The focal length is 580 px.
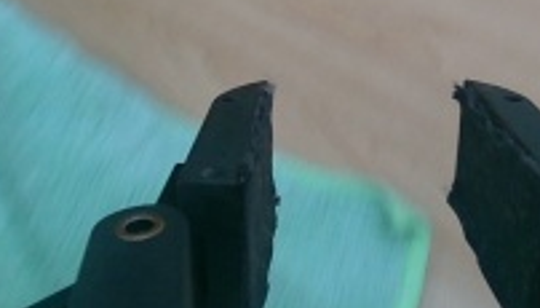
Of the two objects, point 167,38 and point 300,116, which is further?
point 167,38

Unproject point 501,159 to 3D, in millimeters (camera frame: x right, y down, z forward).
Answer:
(34, 1, 82)

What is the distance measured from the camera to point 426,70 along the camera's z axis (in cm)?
23.1

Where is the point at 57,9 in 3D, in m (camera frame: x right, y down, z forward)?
(-0.099, -0.068, 0.274)

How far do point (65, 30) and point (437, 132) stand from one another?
169 mm

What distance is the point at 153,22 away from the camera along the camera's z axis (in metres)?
0.262

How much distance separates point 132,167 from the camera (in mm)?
217

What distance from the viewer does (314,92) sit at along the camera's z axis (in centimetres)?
23.0

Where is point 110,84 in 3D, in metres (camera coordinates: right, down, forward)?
(-0.065, -0.029, 0.243)

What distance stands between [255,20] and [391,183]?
102 mm

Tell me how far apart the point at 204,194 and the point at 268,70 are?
0.171m

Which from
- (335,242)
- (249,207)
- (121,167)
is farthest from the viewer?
(121,167)

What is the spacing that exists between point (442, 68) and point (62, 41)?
0.541ft

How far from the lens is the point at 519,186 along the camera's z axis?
77mm

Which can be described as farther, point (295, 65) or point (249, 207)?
point (295, 65)

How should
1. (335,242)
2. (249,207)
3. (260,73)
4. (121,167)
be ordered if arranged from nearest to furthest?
(249,207) < (335,242) < (121,167) < (260,73)

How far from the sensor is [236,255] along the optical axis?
7.5 centimetres

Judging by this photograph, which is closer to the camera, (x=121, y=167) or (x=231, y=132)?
(x=231, y=132)

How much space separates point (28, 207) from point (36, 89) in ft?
0.186

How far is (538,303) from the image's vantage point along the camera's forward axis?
0.248ft

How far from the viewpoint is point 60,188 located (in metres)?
0.215

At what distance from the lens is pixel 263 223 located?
0.085 m

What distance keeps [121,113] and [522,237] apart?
0.183 m
